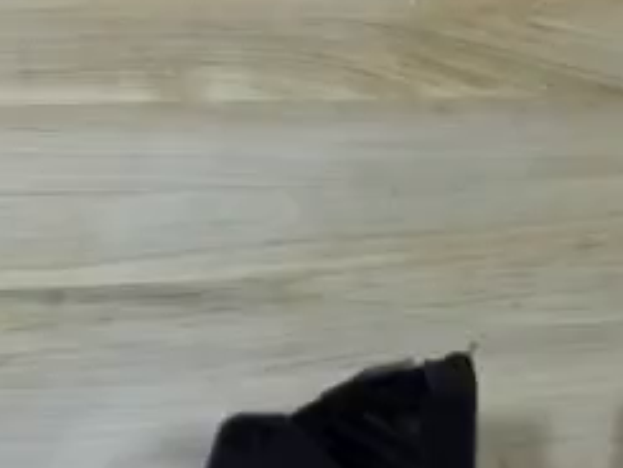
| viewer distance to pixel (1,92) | 489 millimeters. |
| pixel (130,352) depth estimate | 448 millimeters. |
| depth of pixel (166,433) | 436 millimeters. |
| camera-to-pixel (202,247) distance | 462 millimeters. |
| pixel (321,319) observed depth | 450 millimeters. |
